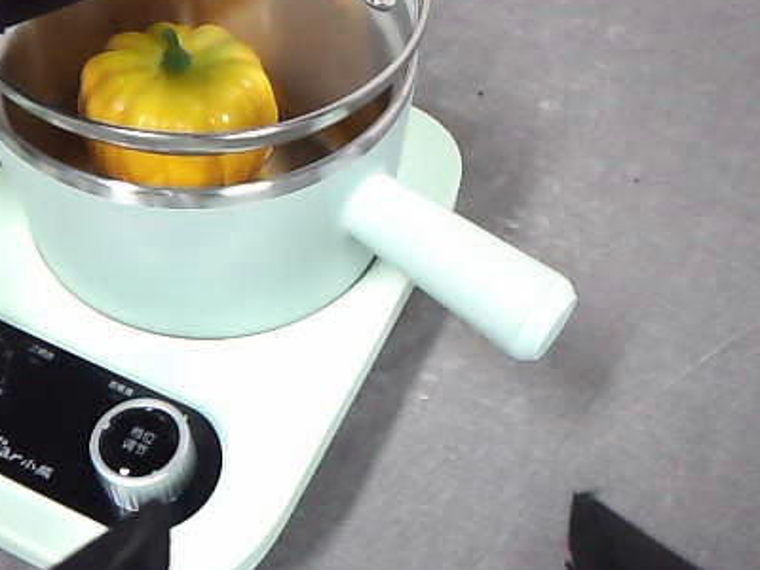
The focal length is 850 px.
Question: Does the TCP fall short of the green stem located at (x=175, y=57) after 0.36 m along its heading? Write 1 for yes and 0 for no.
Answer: 0

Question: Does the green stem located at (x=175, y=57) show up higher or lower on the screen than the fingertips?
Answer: higher

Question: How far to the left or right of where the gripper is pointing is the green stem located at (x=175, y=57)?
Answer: 3.0 in to the left

